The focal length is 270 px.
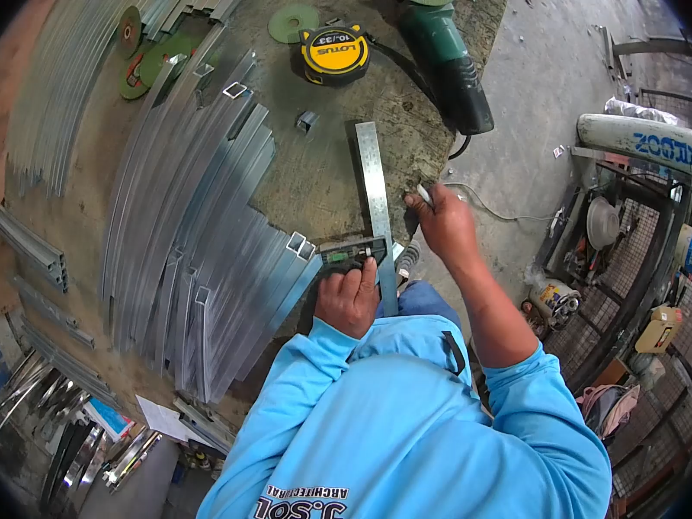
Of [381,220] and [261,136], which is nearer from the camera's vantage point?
[261,136]

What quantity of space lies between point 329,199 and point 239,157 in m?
0.143

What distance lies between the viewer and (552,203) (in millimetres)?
1149

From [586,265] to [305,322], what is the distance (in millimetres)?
1651

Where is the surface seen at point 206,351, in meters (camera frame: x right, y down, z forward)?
(-0.272, 0.180, 0.448)

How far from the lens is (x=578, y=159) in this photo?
1.063 meters

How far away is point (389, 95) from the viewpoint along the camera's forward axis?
318mm

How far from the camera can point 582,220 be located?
1058 millimetres

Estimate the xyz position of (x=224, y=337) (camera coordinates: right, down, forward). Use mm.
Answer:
(-222, 143, 437)

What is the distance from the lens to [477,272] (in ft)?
1.043

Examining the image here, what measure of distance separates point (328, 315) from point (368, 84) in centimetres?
34.0

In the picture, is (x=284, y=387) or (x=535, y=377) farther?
(x=284, y=387)

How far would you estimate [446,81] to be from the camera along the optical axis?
0.281 meters

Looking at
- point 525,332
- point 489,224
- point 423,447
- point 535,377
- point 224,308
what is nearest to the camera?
point 423,447

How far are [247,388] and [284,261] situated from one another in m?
0.344

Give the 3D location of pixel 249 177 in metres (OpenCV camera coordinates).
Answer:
(-0.131, -0.112, 0.335)

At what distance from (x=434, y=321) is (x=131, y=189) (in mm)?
639

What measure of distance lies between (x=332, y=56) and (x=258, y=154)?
6.37 inches

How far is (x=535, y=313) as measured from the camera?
127.1cm

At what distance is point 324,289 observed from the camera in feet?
1.311

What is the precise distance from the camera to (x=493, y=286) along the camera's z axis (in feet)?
1.028

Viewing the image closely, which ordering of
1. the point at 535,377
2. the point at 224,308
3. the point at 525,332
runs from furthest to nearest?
the point at 224,308 > the point at 525,332 > the point at 535,377

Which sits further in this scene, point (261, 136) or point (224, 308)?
point (224, 308)
